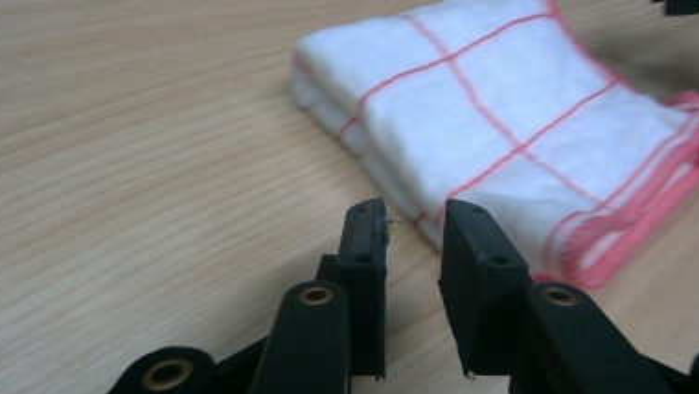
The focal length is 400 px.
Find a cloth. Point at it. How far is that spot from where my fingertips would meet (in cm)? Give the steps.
Where the fingertips would meet: at (411, 247), depth: about 11.4 cm
Cloth: at (479, 113), depth: about 15.1 cm
Forward = object depth - fingertip depth = 15.1 - 11.4 = 3.7 cm
Right of the fingertips: about 2.9 cm
Down from the fingertips: about -4.8 cm
Distance = sqrt(forward^2 + right^2 + down^2) = sqrt(3.7^2 + 2.9^2 + (-4.8)^2) = 6.7 cm
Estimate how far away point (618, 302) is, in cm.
14.0
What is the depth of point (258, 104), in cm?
16.3
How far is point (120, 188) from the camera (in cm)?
13.0
